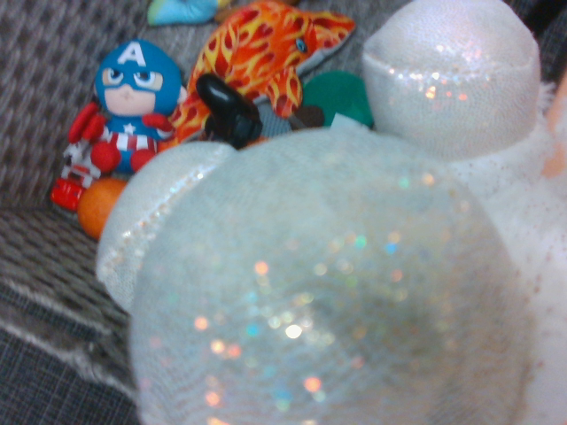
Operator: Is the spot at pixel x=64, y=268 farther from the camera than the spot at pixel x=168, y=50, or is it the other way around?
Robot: The spot at pixel x=168, y=50
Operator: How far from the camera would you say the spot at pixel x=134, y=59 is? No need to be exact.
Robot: 0.63 m
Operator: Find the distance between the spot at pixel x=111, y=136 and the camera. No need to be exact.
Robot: 0.65 m
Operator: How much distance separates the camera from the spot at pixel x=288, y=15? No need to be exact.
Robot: 0.63 m
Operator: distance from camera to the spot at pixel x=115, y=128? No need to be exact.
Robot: 0.65 m
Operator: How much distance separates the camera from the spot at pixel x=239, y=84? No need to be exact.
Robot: 0.64 m
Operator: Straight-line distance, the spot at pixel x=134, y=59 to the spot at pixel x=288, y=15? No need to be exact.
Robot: 0.19 m
